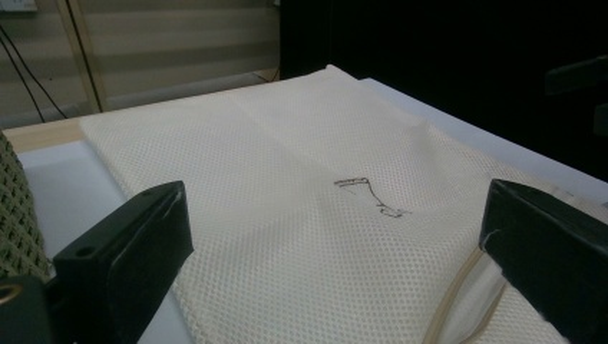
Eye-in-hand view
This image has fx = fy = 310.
Judging by eye, the spot at 261,221 is 26 cm from the camera.
Of the pair the spot at 221,288 and the spot at 23,99, the one farther out is the spot at 23,99.
The estimated depth of the spot at 529,268 from the camera is 7 cm.
In the depth comparison of the spot at 267,273 and the spot at 157,20, the closer one is the spot at 267,273.
Along the camera's viewing axis, the spot at 208,132 is 36 cm out.
